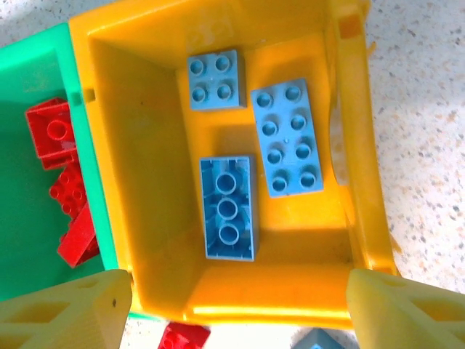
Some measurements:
1. How far to the left or right of where the gripper is pointing is the blue brick seen at 228,178?
left by 0.5 centimeters
2. Q: lateral offset of the green container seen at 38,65 from the end effector's fingertips.
left by 10.6 centimeters
3. Tell me the horizontal and vertical moves to align the end effector with the blue lego seen at 281,105.
right by 2.5 centimeters and up by 3.8 centimeters
4. In the wrist camera image, does the gripper need to move up or down to point straight at the green container?
up
